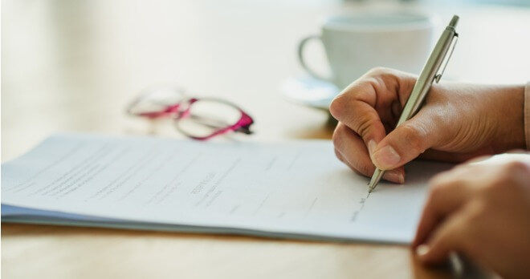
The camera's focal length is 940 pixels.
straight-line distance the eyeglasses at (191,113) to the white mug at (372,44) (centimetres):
16.9
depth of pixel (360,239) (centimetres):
57.0
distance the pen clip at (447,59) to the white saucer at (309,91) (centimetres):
20.0
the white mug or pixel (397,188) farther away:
white mug
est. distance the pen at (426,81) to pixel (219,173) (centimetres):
15.9
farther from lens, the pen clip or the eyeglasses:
eyeglasses
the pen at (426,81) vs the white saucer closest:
pen
